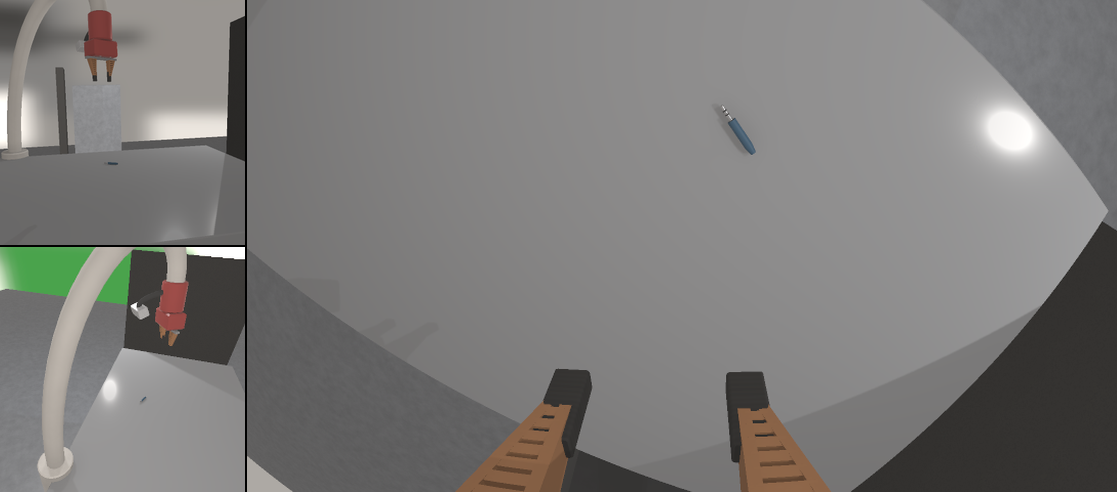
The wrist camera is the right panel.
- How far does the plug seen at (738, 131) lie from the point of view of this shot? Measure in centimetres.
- about 33 centimeters
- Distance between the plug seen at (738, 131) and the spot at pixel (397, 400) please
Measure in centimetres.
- about 214 centimeters
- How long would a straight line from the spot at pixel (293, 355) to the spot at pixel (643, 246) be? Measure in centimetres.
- about 249 centimeters
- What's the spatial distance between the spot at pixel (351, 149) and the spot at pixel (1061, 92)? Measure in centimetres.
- about 177 centimeters
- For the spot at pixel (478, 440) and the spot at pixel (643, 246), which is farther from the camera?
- the spot at pixel (478, 440)
